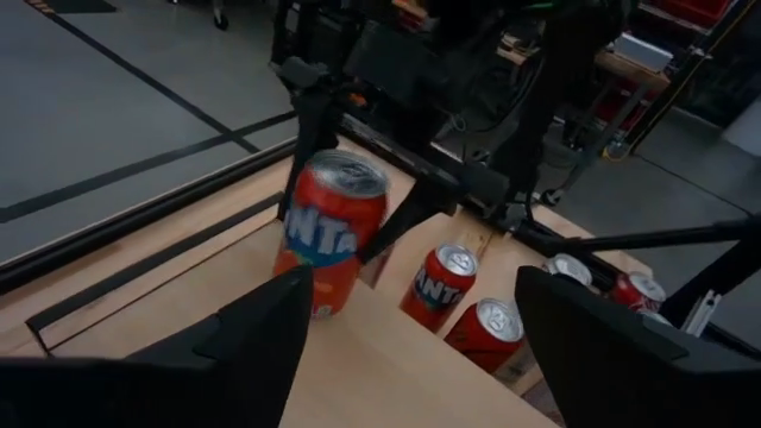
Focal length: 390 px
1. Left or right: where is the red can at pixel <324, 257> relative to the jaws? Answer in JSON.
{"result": "left"}
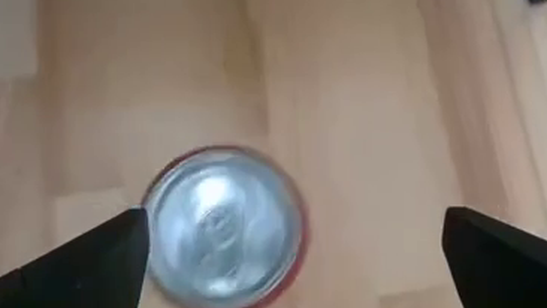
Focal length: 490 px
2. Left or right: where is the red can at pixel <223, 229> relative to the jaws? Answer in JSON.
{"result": "left"}
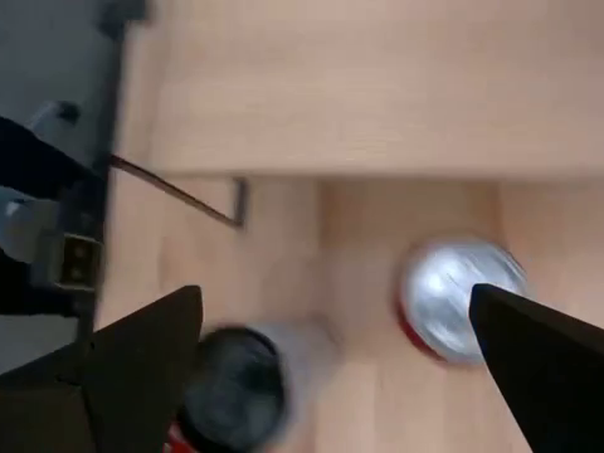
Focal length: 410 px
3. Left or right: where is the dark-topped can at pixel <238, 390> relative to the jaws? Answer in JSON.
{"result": "left"}
